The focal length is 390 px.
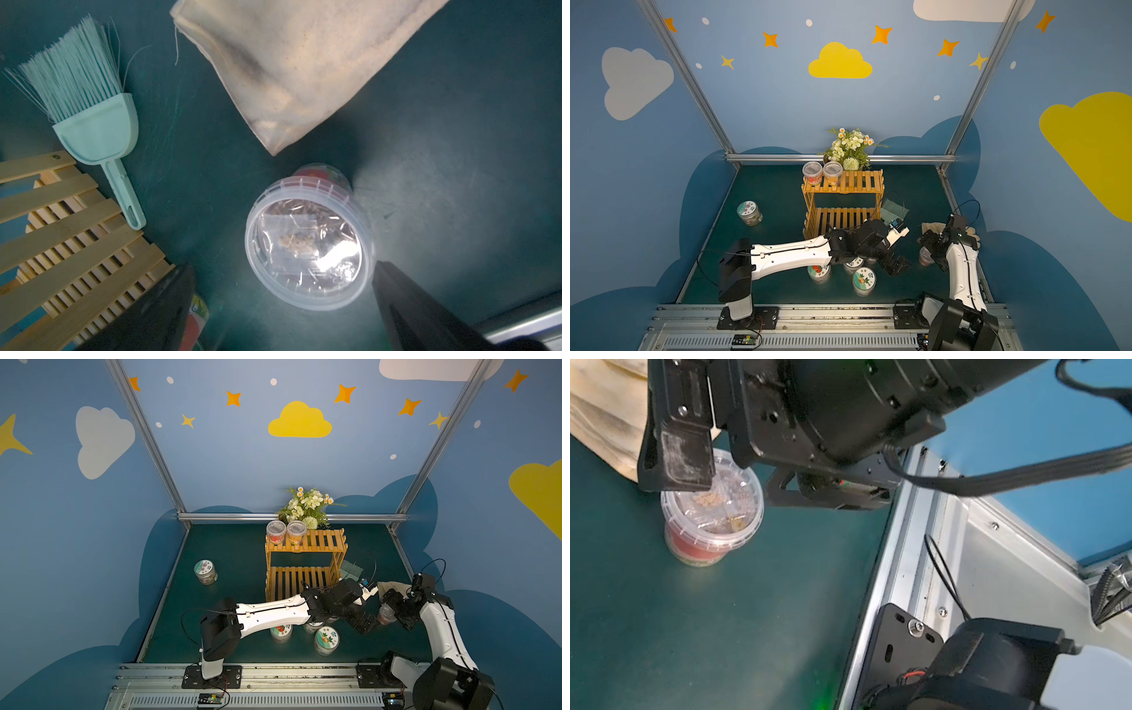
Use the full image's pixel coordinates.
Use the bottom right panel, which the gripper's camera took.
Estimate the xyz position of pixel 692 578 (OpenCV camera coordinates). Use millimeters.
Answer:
(-121, 32, 277)

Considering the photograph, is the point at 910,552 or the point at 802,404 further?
the point at 910,552

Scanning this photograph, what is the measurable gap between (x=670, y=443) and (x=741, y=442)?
28 mm

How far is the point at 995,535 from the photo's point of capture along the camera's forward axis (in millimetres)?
492

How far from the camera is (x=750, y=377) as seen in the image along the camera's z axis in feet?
0.493

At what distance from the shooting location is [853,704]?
31.1cm

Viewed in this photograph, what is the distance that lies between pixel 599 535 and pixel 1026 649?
28.1 centimetres

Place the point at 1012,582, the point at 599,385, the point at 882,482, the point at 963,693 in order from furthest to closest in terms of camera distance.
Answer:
the point at 1012,582 → the point at 599,385 → the point at 963,693 → the point at 882,482

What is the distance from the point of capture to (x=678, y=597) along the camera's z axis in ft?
0.876

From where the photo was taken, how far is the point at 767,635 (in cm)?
29.6

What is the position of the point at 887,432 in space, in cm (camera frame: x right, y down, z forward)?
(1.3, -3.7, 15.6)

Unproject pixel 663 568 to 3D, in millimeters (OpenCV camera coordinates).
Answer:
(-140, 24, 268)

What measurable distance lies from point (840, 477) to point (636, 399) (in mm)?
222

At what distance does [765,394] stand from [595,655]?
7.64 inches

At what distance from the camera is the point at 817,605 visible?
1.086ft

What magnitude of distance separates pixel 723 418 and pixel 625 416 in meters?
0.192

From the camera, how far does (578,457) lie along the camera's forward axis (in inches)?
10.30

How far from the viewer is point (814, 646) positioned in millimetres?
315

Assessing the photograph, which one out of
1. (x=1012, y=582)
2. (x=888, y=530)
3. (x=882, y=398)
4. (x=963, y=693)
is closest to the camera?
(x=882, y=398)

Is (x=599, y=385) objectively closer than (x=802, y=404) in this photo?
No

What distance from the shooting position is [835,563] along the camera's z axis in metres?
0.357

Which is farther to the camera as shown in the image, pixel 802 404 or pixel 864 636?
pixel 864 636

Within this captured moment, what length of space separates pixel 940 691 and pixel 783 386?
16.9 cm
